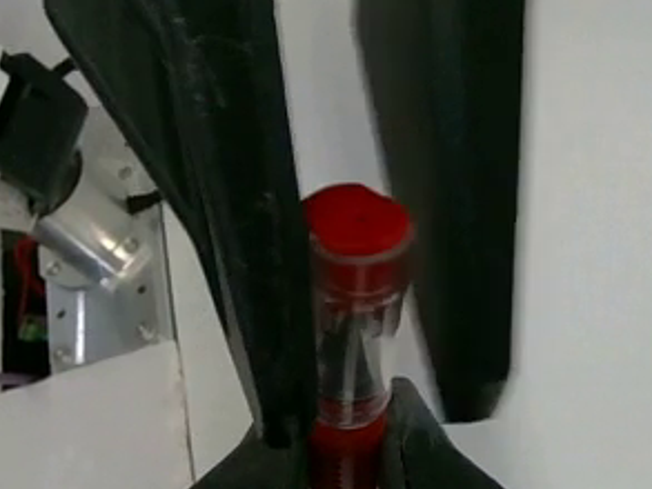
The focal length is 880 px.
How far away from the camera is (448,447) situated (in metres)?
0.107

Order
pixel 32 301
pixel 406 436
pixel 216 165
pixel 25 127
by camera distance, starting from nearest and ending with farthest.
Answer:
pixel 216 165
pixel 406 436
pixel 25 127
pixel 32 301

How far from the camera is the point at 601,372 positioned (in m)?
0.487

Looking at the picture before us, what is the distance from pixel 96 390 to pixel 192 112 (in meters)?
0.525

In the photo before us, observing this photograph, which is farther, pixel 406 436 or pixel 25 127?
pixel 25 127

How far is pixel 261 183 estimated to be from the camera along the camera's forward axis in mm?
80

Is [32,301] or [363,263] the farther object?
[32,301]

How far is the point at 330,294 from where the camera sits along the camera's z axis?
89 millimetres

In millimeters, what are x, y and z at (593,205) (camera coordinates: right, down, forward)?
(163, -24, 530)

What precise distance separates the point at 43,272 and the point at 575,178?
1.178 feet

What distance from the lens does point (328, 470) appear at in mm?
114

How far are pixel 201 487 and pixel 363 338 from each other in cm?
2.4

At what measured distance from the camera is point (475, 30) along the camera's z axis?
7.8 cm

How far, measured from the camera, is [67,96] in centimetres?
51.2

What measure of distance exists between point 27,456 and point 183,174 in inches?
20.29

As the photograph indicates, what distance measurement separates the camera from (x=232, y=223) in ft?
0.264

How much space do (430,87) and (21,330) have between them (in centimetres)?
57.8

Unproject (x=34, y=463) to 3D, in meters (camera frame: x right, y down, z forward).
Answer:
(-0.187, 0.141, 0.565)

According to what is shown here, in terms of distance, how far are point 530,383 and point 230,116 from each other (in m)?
0.446

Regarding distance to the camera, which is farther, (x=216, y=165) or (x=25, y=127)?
(x=25, y=127)

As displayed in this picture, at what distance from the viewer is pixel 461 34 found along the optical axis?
78 mm

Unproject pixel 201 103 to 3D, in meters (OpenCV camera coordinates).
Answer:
(-0.011, -0.012, 0.078)

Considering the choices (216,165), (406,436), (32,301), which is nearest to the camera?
(216,165)
